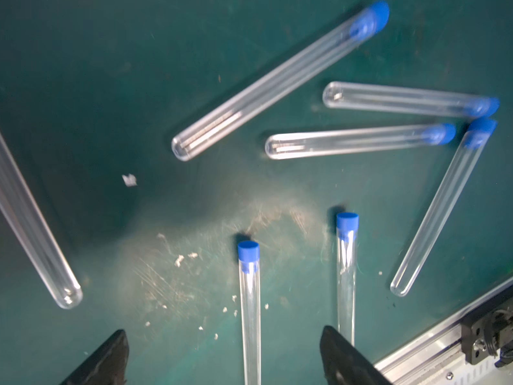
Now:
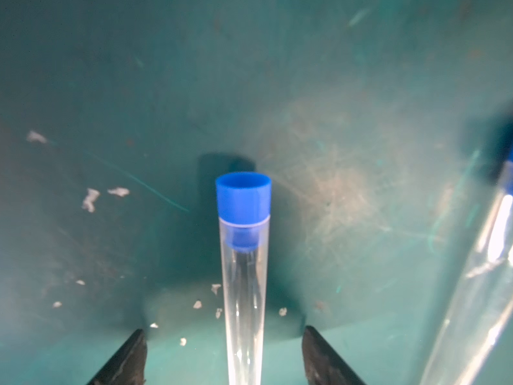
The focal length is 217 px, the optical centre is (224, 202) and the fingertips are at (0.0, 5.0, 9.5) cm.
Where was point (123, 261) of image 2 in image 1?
[189, 290]
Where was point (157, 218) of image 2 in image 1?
[209, 265]
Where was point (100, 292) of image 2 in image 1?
[174, 311]
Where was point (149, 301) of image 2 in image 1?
[200, 312]
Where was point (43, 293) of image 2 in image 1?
[141, 317]
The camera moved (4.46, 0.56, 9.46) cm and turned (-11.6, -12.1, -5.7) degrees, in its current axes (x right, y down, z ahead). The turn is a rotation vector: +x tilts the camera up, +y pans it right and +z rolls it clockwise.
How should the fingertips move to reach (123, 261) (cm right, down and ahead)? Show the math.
In image 1: (189, 290)
Lens distortion: small
Without the rotation = (189, 290) rotated by (11.6, 12.1, 5.7) degrees = (230, 240)
Disparity in x = 230 − 123 = 107 px
Pixels from centre = 230 − 224 = 6 px
Depth = (focal length × move right − pixels from centre × move ahead) ÷ disparity = (217 × 4.46 − 6 × 9.46) ÷ 107 = (967.82 − 56.76) ÷ 107 = 911.06 ÷ 107 = 8.5 cm
Right of the camera = (x − centre x) × depth ÷ focal length = (123 − 224) × 8.5 ÷ 217 = -4.0 cm
Down from the camera = (y − centre y) × depth ÷ focal length = (261 − 202) × 8.5 ÷ 217 = 2.3 cm
Offset = (right, down, depth) − fingertips = (-4.0, 2.3, 8.5) − (0.0, 5.0, 9.5) = (-4.0, -2.7, -1.0) cm
Between the fingers? no
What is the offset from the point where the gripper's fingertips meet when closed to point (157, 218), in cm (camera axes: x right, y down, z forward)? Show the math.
In image 1: (209, 265)
Lens distortion: small
Without the rotation = (209, 265) rotated by (11.6, 12.1, 5.7) degrees = (251, 220)
Disparity in x = 251 − 157 = 94 px
Pixels from centre = 251 − 224 = 27 px
Depth = (focal length × move right − pixels from centre × move ahead) ÷ disparity = (217 × 4.46 − 27 × 9.46) ÷ 94 = (967.82 − 255.42) ÷ 94 = 712.4 ÷ 94 = 7.6 cm
Right of the camera = (x − centre x) × depth ÷ focal length = (157 − 224) × 7.6 ÷ 217 = -2.3 cm
Down from the camera = (y − centre y) × depth ÷ focal length = (218 − 202) × 7.6 ÷ 217 = 0.6 cm
Offset = (right, down, depth) − fingertips = (-2.3, 0.6, 7.6) − (0.0, 5.0, 9.5) = (-2.3, -4.4, -1.9) cm
Between the fingers? no
